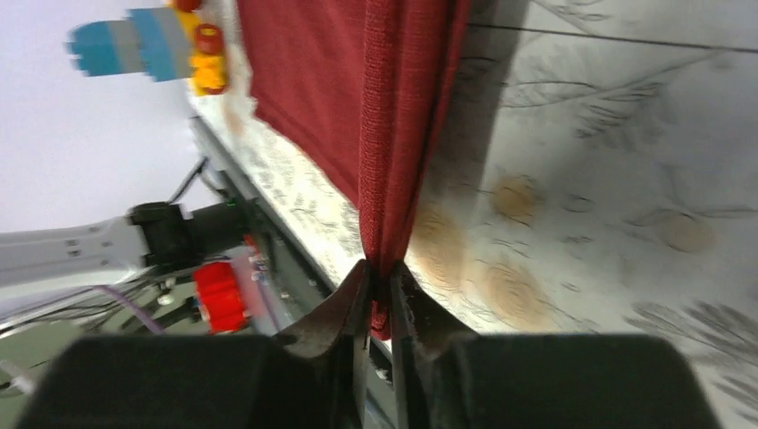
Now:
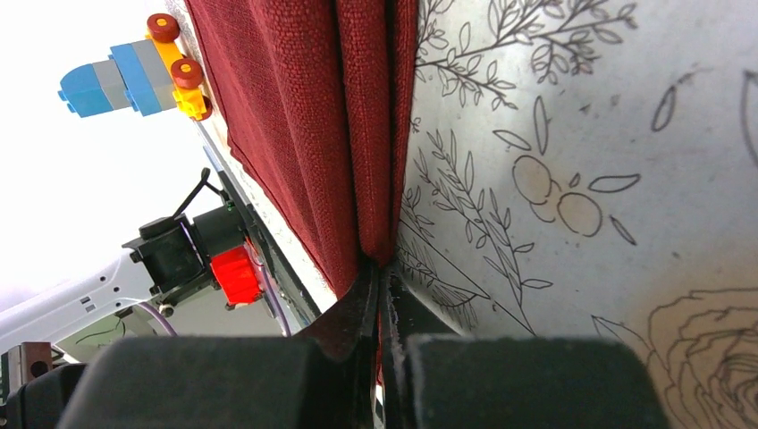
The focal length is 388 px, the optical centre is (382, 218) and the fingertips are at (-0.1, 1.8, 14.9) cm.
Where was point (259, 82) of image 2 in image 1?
out of view
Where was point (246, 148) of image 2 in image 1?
[281, 94]
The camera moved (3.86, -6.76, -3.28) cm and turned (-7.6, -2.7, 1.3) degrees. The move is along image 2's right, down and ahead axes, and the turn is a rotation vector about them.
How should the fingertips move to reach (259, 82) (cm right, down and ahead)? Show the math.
Same point in image 1: out of view, so can't triangulate
Depth ≈ 17.8 cm
Right of the camera = (x − centre x) × depth / focal length = (259 − 382) × 17.8 / 388 = -5.6 cm
Down from the camera = (y − centre y) × depth / focal length = (82 − 218) × 17.8 / 388 = -6.2 cm
From the fingertips = (right, down, depth) − fingertips = (-5.6, -6.2, 17.8) − (-0.1, 1.8, 14.9) = (-5.5, -8.0, 2.9) cm
Is that point where the fingertips would close? no
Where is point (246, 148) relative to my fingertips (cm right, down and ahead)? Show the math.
Same point in image 1: (281, 94)
Lens distortion: small
With the camera's turn undone = (281, 94) rotated by (7.6, 2.7, -1.3) degrees = (292, 39)
Shift in y = 39 − 148 = -109 px
Pixels from centre = 39 − 218 = -179 px
Depth = (focal length × move down − pixels from centre × move ahead) / shift = (388 × (-6.76) − (-179) × (-3.28)) / (-109) = (-2622.88 − 587.12) / (-109) = -3210 / (-109) = 29.4 cm
Right of the camera = (x − centre x) × depth / focal length = (246 − 382) × 29.4 / 388 = -10.3 cm
Down from the camera = (y − centre y) × depth / focal length = (148 − 218) × 29.4 / 388 = -5.3 cm
From the fingertips = (right, down, depth) − fingertips = (-10.3, -5.3, 29.4) − (-0.1, 1.8, 14.9) = (-10.2, -7.1, 14.5) cm
Is that point where the fingertips would close? no
